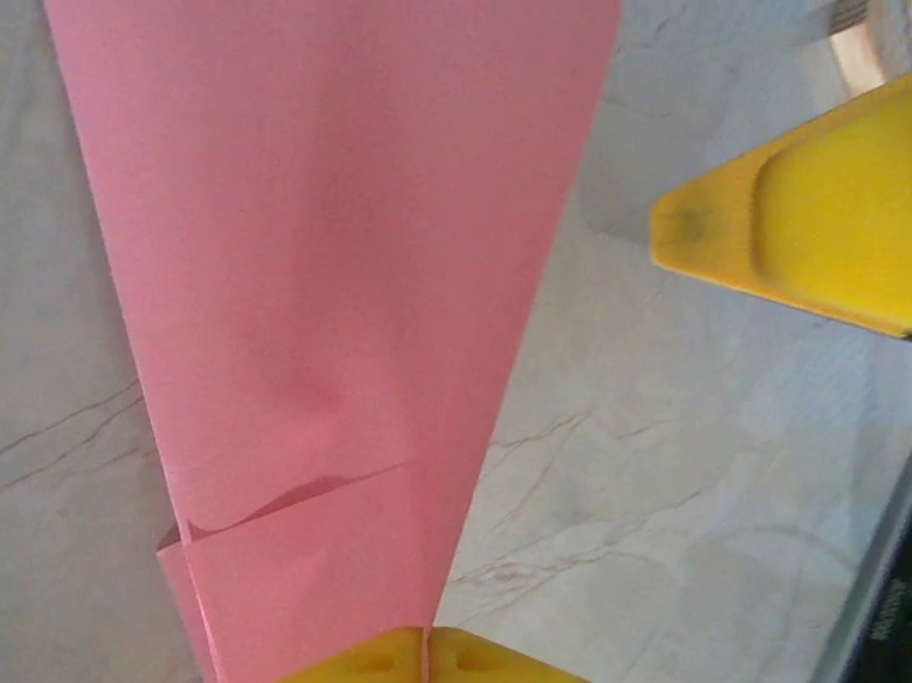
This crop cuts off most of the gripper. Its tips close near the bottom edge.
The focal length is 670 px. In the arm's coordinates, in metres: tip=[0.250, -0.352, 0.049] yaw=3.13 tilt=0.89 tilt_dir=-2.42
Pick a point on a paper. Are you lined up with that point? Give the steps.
Paper: pixel (328, 256)
Spot straight below the gripper: (304, 630)
Gap right in the image ≈ 0.002 m
Gap up in the image ≈ 0.065 m
Image right, in the arm's axes = (cos(yaw), sin(yaw)) = (cos(3.13), sin(3.13)) = (-1.000, 0.012)
Image up, in the arm's axes = (-sin(yaw), cos(yaw)) = (-0.012, -1.000)
Move = gap right · image right + gap up · image up = 0.002 · (-1.000, 0.012) + 0.065 · (-0.012, -1.000) = (-0.003, -0.065) m
Target = tip + move = (0.250, -0.352) + (-0.003, -0.065) = (0.247, -0.417) m
Length of the move = √((-0.003)² + (-0.065)²) = 0.065 m
Lined up (within 0.02 m)? 0.065 ≥ 0.02, so no
